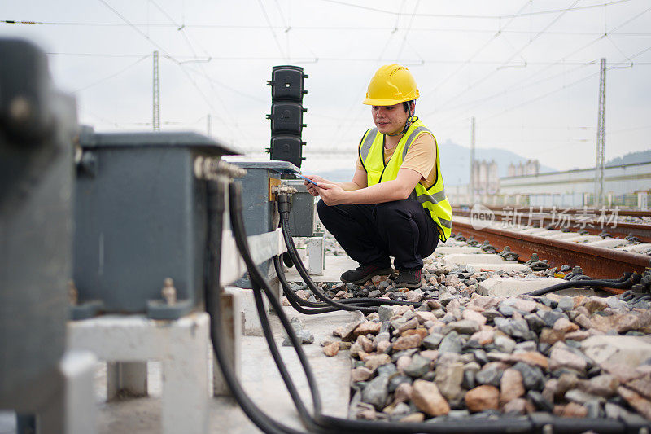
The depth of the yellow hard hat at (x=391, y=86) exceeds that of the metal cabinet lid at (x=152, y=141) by 1.4 meters.
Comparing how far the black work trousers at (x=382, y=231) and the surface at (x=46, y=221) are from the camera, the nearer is the surface at (x=46, y=221).
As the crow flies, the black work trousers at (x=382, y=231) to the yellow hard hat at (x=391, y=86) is 0.6 meters.
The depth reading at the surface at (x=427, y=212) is 3.1 meters.
